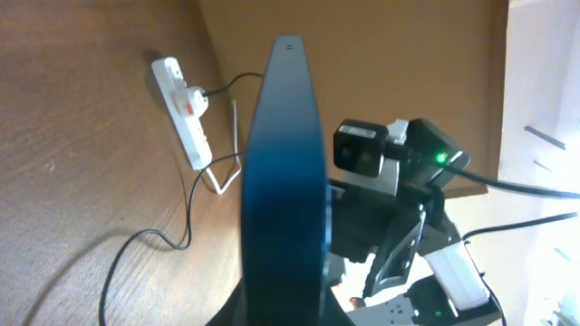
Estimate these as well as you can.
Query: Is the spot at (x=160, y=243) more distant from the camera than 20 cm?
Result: yes
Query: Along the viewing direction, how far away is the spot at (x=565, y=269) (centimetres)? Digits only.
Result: 280.8
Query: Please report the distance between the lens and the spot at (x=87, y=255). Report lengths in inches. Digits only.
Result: 11.5
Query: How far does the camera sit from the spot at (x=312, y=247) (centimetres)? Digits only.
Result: 6.1
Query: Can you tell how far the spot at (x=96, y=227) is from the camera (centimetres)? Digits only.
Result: 31.1
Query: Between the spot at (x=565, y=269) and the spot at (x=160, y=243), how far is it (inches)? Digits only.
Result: 150.1
